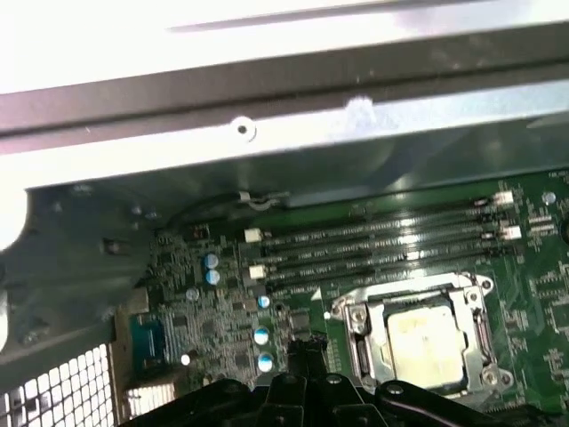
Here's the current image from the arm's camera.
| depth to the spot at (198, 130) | 0.07 metres |
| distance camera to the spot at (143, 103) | 0.07 metres |
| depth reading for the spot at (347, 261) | 0.21 metres |
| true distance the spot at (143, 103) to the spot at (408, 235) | 0.18 metres |
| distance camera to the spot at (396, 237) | 0.22 metres |
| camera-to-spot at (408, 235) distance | 0.22 metres |
